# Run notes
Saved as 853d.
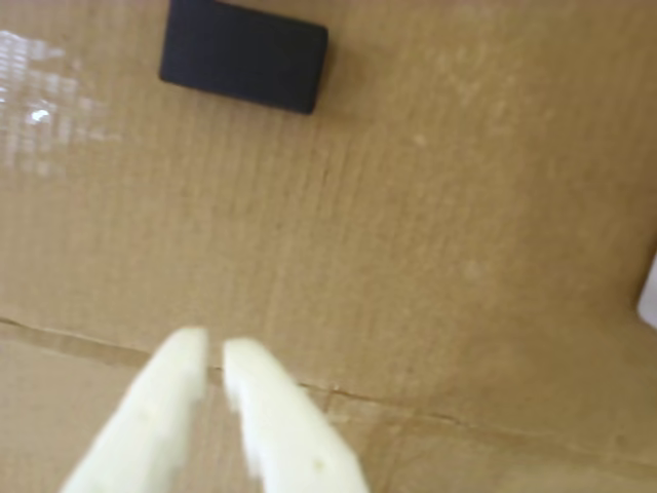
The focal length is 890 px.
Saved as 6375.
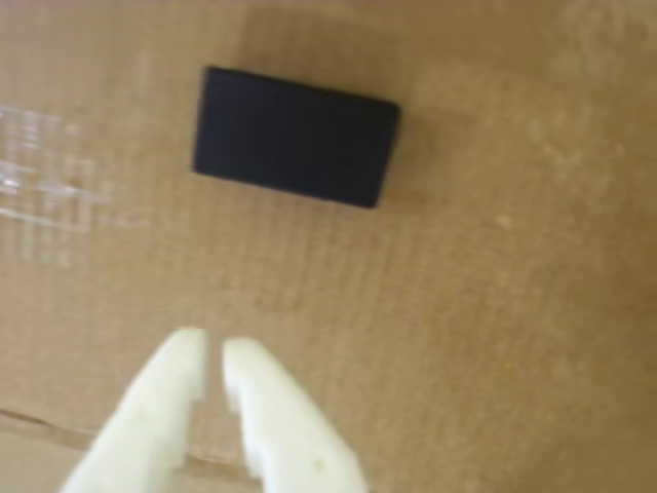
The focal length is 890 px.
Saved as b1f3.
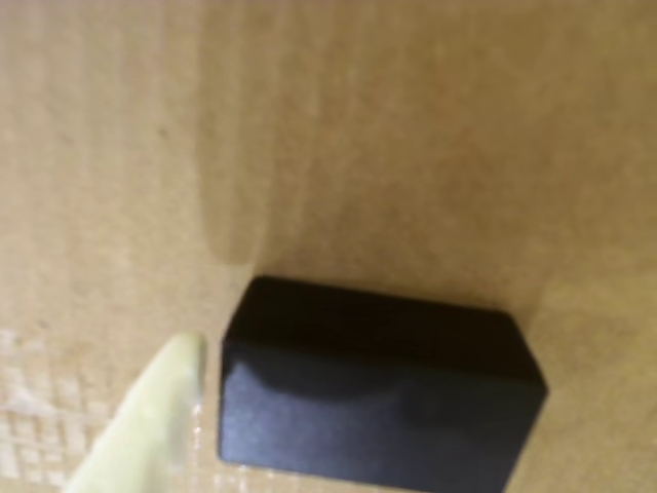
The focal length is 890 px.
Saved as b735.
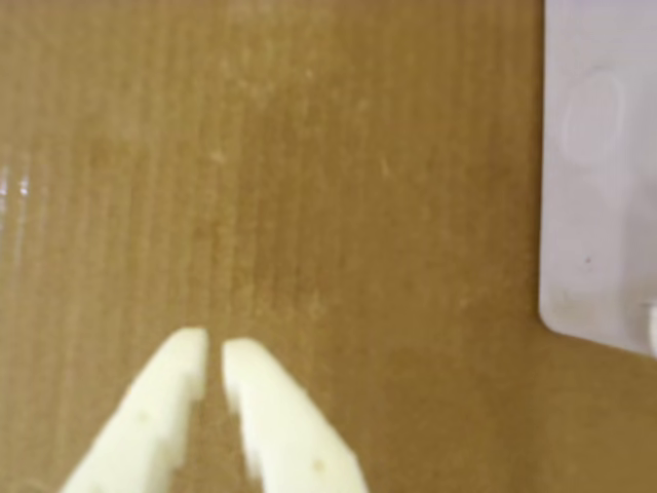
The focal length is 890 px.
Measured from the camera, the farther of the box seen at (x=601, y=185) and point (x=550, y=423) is point (x=550, y=423).
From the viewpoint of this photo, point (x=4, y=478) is 16.3 centimetres away.
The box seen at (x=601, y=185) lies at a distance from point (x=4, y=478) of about 11.9 centimetres.
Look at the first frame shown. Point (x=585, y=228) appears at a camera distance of 22.0 centimetres.
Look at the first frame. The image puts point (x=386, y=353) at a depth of 22.4 centimetres.
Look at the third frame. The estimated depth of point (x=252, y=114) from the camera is 9.9 centimetres.
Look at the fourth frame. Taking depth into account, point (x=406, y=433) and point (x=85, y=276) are 6.9 centimetres apart.
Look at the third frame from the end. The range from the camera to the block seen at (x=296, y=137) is 15.7 centimetres.
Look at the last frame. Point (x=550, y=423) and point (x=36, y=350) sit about 10.0 centimetres from each other.
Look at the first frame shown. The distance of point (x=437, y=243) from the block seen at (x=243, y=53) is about 6.7 centimetres.
